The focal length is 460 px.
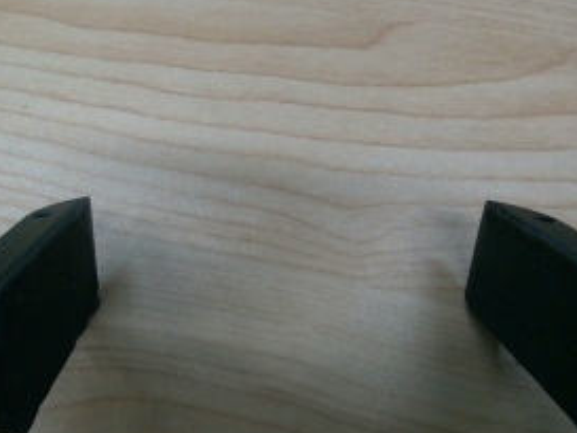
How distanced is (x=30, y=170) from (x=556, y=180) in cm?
13.2

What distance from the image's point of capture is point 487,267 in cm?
8.9

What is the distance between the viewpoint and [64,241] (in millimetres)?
72

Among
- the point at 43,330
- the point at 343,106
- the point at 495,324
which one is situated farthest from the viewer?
the point at 343,106

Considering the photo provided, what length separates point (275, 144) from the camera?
11.9 cm

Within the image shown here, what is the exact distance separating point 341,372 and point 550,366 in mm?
37

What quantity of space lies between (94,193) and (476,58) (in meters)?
0.114

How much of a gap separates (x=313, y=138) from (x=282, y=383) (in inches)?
2.40

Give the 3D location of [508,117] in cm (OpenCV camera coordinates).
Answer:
(5.8, -2.7, 13.0)

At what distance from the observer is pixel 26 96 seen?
0.119 m

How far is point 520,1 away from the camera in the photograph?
0.496 feet

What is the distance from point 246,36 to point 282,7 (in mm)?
17

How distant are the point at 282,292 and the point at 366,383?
0.082 ft

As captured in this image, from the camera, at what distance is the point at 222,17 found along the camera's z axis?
138 millimetres

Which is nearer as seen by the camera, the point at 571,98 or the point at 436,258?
the point at 436,258

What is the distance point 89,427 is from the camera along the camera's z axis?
86 mm

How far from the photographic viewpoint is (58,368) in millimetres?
71

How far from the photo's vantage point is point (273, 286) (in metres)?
0.103

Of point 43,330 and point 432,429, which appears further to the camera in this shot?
point 432,429

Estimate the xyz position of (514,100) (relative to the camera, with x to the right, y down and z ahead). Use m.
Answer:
(0.062, -0.032, 0.133)

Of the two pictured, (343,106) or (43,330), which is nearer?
(43,330)

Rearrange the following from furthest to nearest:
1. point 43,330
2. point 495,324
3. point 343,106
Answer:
point 343,106 → point 495,324 → point 43,330

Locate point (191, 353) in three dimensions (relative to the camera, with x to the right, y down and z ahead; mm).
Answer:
(-20, 28, 94)
